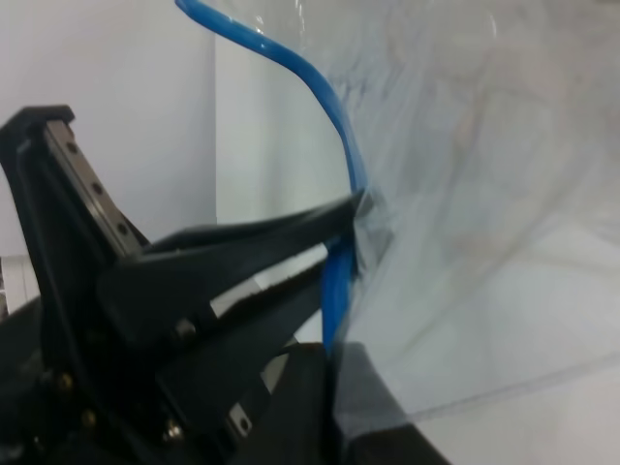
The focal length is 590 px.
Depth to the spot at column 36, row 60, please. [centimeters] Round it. about 67 centimeters
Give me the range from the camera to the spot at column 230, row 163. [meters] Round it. about 0.71 meters
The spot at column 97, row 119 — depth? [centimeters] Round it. about 73 centimeters
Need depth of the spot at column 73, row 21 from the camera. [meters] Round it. about 0.66 meters
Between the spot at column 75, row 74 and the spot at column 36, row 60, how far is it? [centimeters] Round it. about 4 centimeters
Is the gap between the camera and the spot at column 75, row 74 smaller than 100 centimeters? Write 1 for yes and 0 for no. 1
